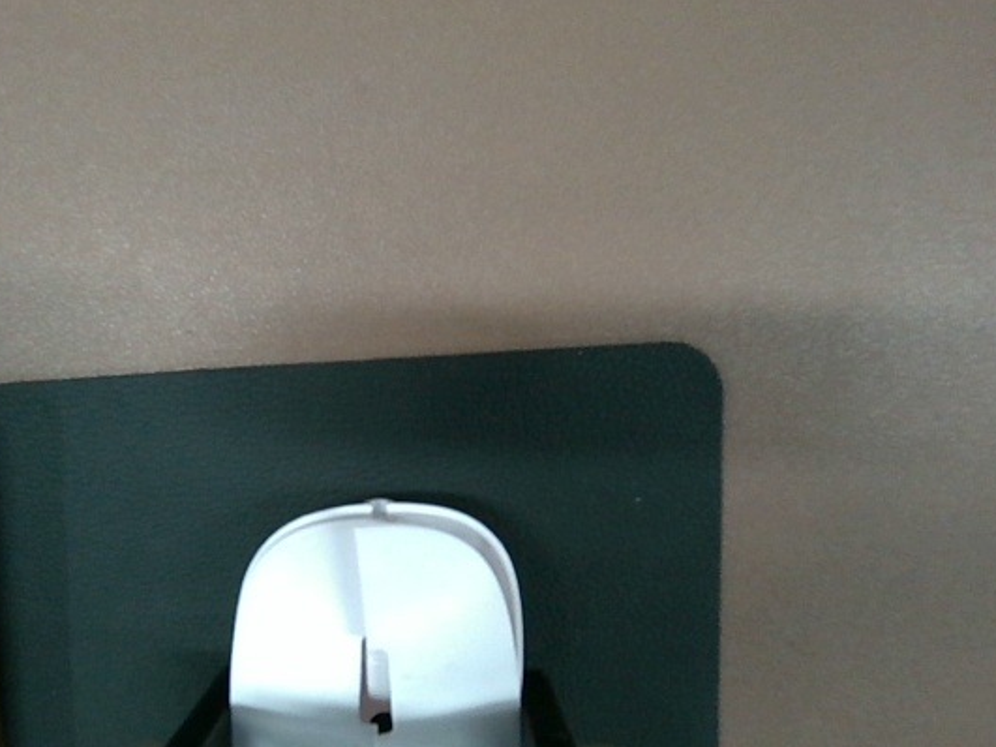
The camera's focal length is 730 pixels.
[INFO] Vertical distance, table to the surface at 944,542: 0.0 cm.
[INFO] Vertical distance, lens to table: 15.3 cm.
